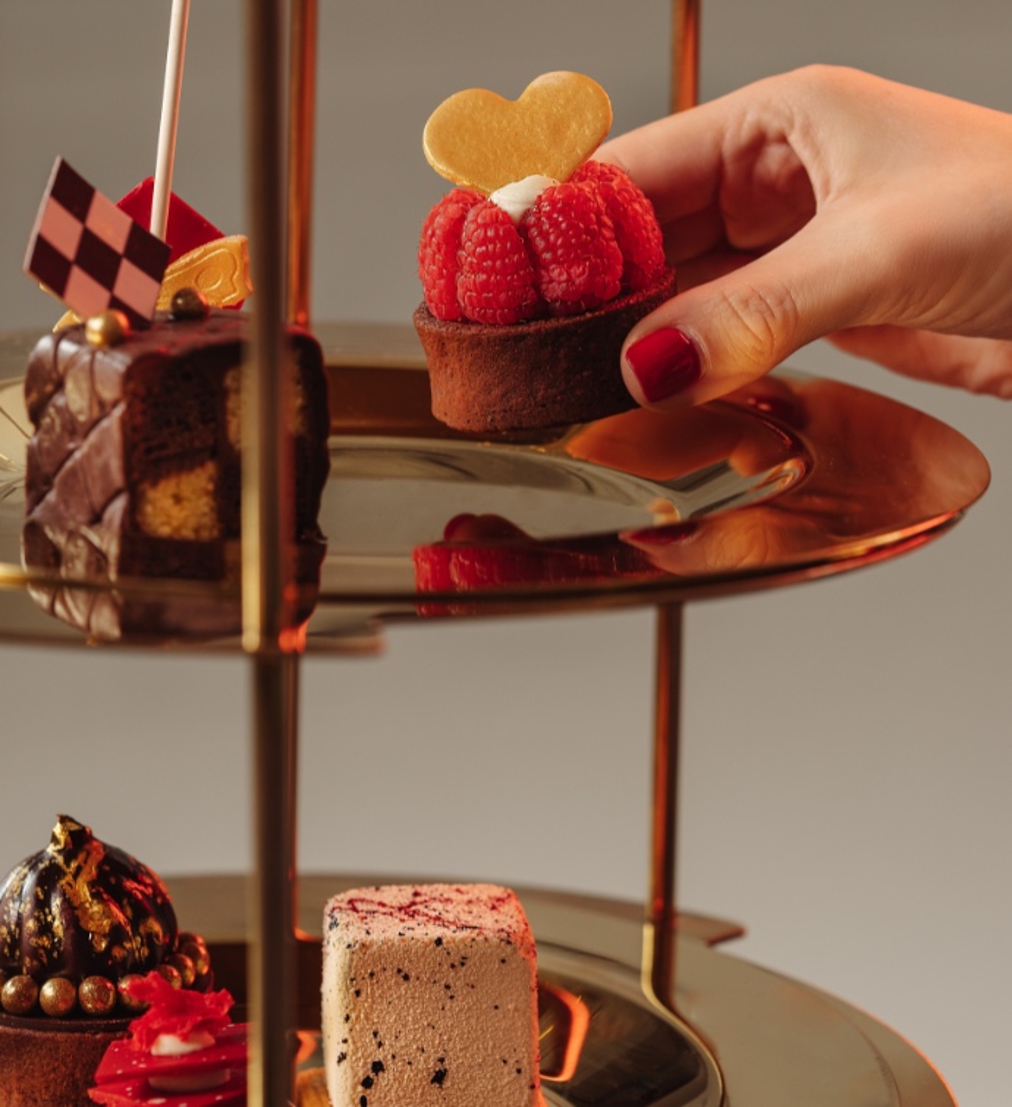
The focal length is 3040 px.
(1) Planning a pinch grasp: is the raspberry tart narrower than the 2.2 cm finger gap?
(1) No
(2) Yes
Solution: 1
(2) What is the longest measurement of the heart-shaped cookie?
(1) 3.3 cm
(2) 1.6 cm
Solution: 1
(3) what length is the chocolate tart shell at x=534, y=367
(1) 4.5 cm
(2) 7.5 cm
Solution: 1
